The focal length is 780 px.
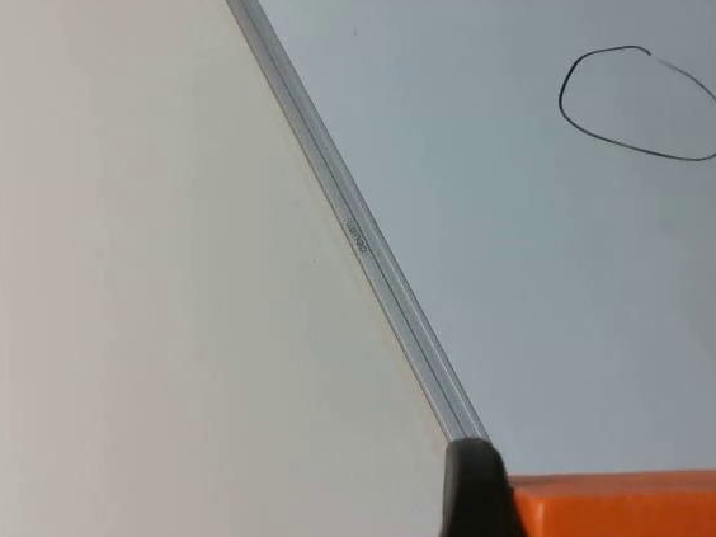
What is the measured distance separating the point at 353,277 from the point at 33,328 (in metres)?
0.164

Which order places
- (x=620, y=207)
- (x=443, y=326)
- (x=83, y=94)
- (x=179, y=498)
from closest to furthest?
(x=179, y=498) → (x=443, y=326) → (x=620, y=207) → (x=83, y=94)

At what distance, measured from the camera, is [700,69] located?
1.675 ft

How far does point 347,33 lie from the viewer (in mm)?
512

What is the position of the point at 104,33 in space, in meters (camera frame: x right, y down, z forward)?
(-0.162, -0.151, 0.508)

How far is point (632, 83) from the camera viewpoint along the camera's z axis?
50.0 centimetres

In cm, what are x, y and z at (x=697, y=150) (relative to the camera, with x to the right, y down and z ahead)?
(20.6, -7.2, 47.3)

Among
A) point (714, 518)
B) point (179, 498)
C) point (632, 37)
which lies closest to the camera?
point (714, 518)

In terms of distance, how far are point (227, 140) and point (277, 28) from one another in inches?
3.74

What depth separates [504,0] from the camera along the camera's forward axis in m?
0.534

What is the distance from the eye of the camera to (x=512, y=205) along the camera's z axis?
1.463ft

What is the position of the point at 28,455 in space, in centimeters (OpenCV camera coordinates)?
(-15.1, 8.6, 36.4)

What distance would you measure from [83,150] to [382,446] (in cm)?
24.5

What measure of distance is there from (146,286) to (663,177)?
30.2 cm

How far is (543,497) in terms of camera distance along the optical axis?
0.092 m

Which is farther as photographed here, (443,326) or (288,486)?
(443,326)

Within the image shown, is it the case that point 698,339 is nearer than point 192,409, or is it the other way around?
point 192,409

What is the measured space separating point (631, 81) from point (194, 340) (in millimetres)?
318

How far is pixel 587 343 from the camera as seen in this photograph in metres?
0.402

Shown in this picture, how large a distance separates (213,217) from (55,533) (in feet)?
0.588

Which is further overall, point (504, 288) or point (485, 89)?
point (485, 89)

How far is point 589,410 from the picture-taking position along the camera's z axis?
15.10 inches

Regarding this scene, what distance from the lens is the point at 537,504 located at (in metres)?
0.092
